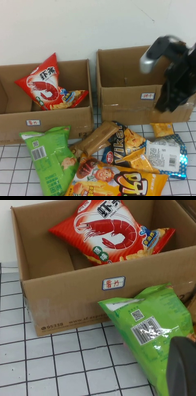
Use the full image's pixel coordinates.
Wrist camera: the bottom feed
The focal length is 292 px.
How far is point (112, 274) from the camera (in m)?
0.461
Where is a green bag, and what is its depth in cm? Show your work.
Pixel: (148, 318)
Edge pixels: (131, 350), (189, 312)
Size in pixels = sqrt((189 - 131)**2 + (350 - 312)**2) = 69 px
True size ~ 10.2 cm
Depth = focal length * true size / size in pixels = 292 * 10.2 / 69 = 43.2 cm
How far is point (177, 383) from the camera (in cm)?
10.0
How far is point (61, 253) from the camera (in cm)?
66.5
